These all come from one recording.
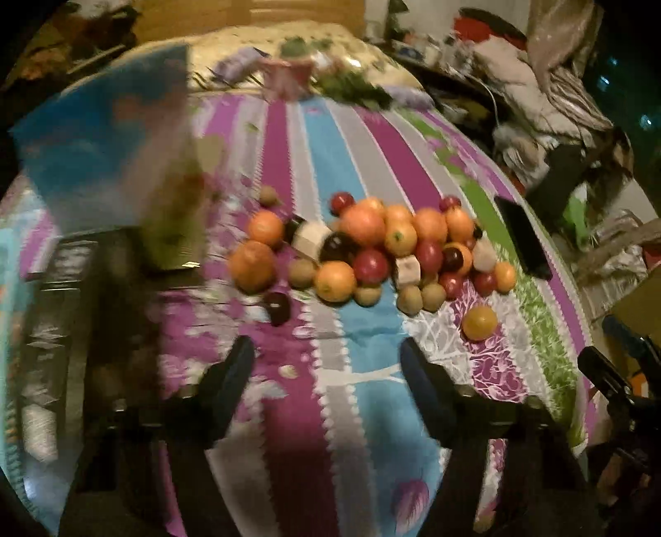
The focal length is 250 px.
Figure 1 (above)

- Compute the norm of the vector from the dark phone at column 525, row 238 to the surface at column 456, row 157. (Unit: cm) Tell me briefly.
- Somewhere around 20.2 cm.
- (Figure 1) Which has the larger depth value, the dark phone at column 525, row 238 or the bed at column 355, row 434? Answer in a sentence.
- The dark phone is farther.
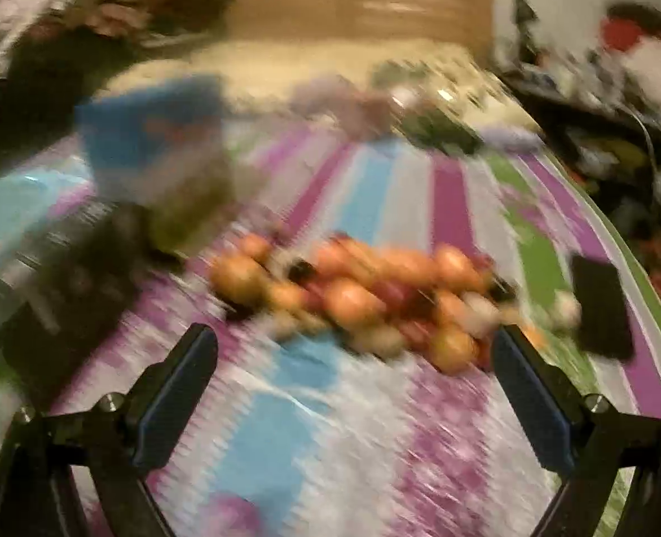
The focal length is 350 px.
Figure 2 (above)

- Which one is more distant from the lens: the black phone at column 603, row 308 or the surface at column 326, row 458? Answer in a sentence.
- The black phone at column 603, row 308 sits farther back.
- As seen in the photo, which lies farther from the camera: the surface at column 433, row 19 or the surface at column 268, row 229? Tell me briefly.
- The surface at column 433, row 19, by depth.
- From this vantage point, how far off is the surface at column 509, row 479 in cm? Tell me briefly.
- Estimated at 18.3 cm.
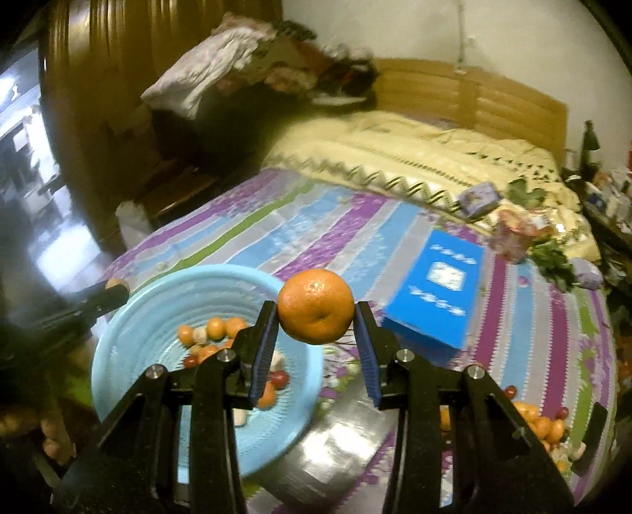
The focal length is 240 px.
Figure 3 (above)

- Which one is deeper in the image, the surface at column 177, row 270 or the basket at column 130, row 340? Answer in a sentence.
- It's the surface at column 177, row 270.
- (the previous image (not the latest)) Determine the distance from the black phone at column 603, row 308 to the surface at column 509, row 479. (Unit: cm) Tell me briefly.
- Roughly 22.2 cm in a straight line.
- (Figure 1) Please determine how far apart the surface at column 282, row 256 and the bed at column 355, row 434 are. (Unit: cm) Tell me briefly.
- About 16.6 cm, straight-line.
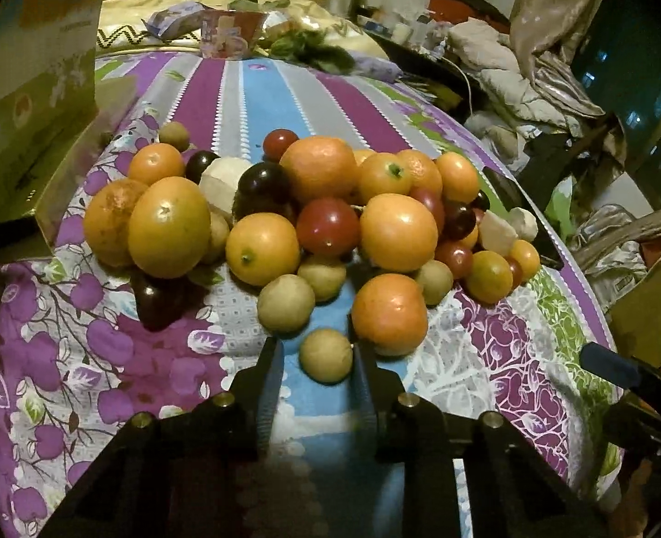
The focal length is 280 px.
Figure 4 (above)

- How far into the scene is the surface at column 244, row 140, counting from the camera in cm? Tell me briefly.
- 20.3 cm.
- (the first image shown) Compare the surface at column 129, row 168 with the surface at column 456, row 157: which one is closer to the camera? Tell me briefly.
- the surface at column 129, row 168
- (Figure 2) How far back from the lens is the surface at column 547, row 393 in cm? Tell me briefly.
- 7.1 cm, roughly.
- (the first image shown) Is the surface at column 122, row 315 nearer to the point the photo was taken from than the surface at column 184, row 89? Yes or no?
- Yes.
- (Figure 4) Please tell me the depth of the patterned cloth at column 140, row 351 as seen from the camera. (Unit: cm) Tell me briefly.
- Around 9.4 cm.
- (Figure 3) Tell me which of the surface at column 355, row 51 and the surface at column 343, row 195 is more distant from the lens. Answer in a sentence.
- The surface at column 355, row 51 is the farther one.
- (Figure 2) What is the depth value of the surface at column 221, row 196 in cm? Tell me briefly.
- Looks like 42.6 cm.
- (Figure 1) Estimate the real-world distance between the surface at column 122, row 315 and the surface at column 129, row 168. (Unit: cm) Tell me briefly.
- Looks like 9.0 cm.
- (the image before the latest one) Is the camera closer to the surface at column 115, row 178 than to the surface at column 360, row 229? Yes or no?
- No.
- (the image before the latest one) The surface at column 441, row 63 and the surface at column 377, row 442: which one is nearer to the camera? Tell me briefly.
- Should be the surface at column 377, row 442.
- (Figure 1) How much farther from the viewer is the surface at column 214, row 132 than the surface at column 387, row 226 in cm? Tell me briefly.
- About 13.2 cm.
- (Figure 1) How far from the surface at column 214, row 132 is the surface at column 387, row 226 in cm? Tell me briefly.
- approx 34.6 cm
